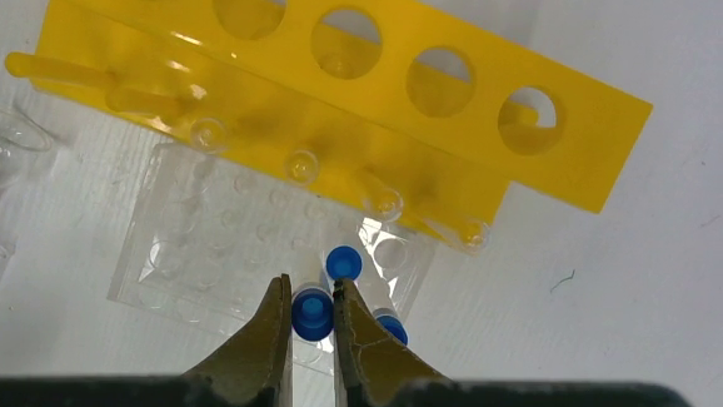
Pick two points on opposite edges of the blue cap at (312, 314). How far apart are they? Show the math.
True size: about 1.5 cm
Edge pixels: (312, 287), (312, 341)
Size in pixels = 341 - 287 = 54 px
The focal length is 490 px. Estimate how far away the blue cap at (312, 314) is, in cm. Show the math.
Depth = focal length * true size / size in pixels = 490 * 1.5 / 54 = 13.6 cm
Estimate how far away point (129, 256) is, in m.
0.253
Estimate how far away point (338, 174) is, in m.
0.237
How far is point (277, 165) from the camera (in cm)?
23.7
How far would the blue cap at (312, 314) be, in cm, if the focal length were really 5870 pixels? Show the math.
Depth = focal length * true size / size in pixels = 5870 * 1.5 / 54 = 163.1 cm
